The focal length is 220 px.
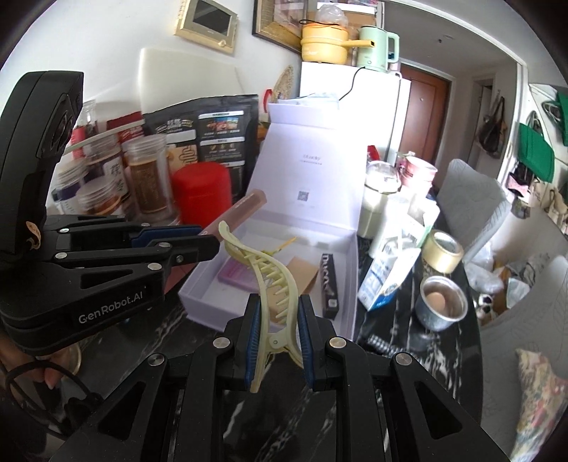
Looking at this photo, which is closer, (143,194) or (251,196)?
(251,196)

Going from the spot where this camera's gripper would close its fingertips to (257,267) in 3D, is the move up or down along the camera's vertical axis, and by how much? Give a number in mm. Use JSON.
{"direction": "up", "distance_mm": 22}

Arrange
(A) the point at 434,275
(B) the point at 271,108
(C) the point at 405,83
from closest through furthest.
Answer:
(A) the point at 434,275
(B) the point at 271,108
(C) the point at 405,83

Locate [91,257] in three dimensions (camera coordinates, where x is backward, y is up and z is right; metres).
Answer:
(-0.073, -0.007, -0.087)

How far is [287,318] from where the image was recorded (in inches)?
4.19

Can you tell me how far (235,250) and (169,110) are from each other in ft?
1.215

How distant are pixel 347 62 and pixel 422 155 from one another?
309.2cm

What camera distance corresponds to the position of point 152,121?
330mm

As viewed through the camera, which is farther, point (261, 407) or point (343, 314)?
point (343, 314)

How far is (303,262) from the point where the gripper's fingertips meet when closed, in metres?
0.210

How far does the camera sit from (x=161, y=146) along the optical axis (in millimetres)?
238

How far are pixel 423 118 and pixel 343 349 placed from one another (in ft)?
13.188

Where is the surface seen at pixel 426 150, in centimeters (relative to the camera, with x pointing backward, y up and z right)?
(-285.5, 157.2, 249.3)

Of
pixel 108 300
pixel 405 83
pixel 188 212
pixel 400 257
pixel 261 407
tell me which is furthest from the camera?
pixel 405 83

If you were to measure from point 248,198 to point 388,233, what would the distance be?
30.3 centimetres

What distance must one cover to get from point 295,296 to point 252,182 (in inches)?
13.93

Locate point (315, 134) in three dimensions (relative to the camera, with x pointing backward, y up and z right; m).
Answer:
(-0.432, 0.237, 0.078)

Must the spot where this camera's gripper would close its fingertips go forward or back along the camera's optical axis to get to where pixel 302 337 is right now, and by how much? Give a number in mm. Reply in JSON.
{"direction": "back", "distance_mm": 42}

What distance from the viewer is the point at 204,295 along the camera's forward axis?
320 millimetres

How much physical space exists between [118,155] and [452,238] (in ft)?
2.240

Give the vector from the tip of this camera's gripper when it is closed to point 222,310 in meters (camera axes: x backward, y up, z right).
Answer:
(-0.115, -0.043, -0.069)

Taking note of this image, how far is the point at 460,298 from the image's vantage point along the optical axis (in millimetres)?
268

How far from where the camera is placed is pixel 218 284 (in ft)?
1.116

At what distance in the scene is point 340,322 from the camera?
0.294 m

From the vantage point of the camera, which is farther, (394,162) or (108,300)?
(394,162)

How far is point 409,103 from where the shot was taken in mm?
2558

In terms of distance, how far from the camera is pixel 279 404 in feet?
0.675
